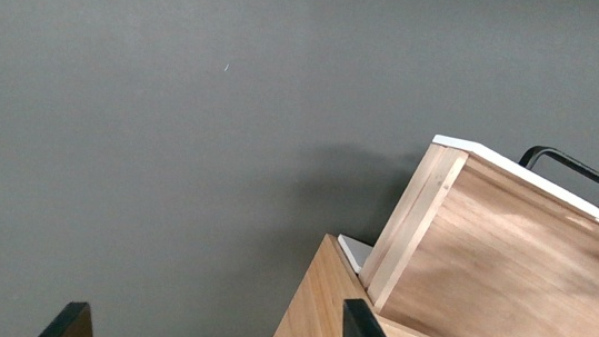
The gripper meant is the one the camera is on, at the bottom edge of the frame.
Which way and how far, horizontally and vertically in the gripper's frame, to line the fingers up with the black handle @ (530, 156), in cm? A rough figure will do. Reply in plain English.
In the gripper's own frame, pointing the fingers straight at the black handle @ (530, 156) calls for a shift of 29 centimetres right and 5 centimetres up.

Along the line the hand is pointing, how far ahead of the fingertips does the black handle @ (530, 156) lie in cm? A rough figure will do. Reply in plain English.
Moving straight along its axis, the tool tip reaches the level of the black handle @ (530, 156) after 26 centimetres.

